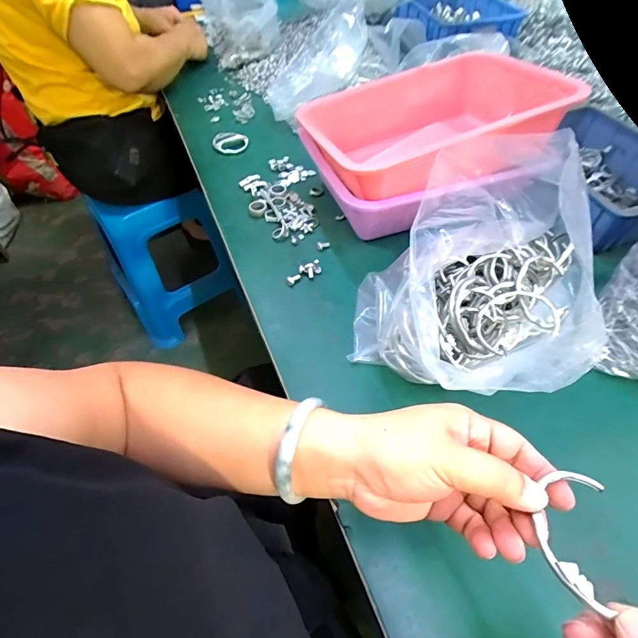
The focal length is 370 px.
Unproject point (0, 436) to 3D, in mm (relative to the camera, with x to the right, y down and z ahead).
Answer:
(-140, 52, 165)

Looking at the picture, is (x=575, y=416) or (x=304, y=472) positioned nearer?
(x=304, y=472)

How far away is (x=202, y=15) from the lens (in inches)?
43.38

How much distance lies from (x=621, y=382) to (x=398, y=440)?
0.303m

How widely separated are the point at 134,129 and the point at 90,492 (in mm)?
902

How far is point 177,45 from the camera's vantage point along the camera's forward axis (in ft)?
2.591

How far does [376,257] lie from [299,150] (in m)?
0.275

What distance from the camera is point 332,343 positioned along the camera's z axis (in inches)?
16.14

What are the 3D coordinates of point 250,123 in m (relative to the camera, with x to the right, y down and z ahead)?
(-0.130, -0.371, 0.712)

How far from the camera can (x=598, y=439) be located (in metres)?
0.344

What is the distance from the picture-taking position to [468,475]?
19.4cm

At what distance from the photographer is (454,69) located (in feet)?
1.731

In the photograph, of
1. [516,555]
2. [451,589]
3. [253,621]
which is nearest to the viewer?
[253,621]

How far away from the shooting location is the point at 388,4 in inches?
36.61

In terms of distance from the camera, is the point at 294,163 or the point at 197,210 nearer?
the point at 294,163

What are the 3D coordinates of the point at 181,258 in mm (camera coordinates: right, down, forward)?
(-571, -249, 1551)

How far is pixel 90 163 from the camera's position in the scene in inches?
32.33

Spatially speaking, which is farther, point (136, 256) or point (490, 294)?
point (136, 256)

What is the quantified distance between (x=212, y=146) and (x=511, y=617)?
0.717 meters

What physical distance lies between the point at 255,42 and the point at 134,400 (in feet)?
3.098

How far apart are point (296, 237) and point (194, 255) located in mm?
1147

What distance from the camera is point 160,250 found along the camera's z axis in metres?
1.533

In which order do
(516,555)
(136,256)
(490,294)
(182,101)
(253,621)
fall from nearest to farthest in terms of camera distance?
1. (253,621)
2. (516,555)
3. (490,294)
4. (182,101)
5. (136,256)
